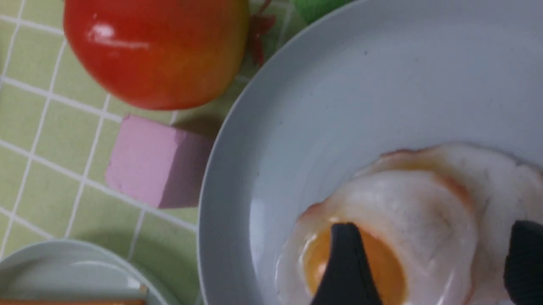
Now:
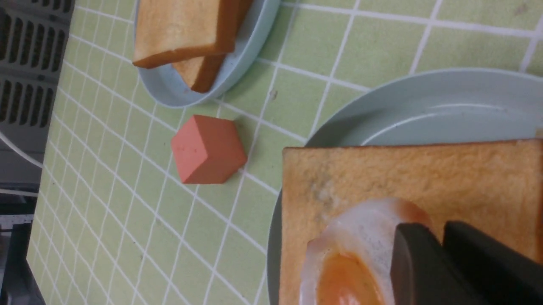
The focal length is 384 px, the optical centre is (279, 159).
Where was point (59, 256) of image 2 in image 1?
out of view
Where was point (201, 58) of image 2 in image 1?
out of view
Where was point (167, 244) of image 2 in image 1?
out of view
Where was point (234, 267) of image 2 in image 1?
out of view
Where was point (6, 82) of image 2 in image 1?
out of view
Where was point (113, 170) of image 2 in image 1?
out of view
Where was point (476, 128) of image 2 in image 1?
[115, 279]
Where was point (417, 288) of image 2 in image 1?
on the gripper
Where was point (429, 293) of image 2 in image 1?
on the gripper
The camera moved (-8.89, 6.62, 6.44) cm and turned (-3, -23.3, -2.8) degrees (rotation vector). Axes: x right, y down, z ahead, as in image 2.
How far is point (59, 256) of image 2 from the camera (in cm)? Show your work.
Match in image 1: out of view, so can't triangulate
Estimated depth ≈ 52.9 cm
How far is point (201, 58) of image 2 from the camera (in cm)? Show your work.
Match in image 1: out of view, so can't triangulate
Estimated depth ≈ 29.9 cm
